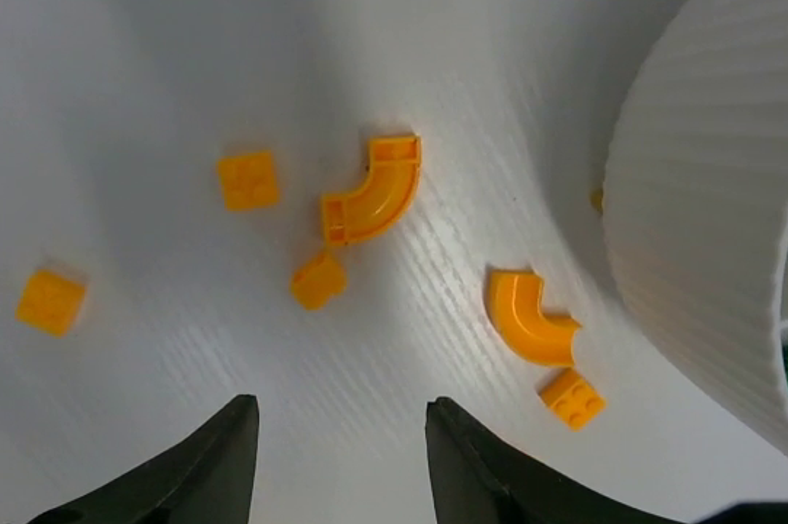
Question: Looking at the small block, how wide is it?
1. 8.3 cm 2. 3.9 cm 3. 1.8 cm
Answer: 3. 1.8 cm

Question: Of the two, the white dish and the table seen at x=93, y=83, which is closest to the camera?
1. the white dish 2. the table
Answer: 1. the white dish

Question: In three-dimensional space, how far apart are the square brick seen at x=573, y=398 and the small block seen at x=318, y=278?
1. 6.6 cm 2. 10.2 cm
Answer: 2. 10.2 cm

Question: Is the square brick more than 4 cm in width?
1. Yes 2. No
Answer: 2. No

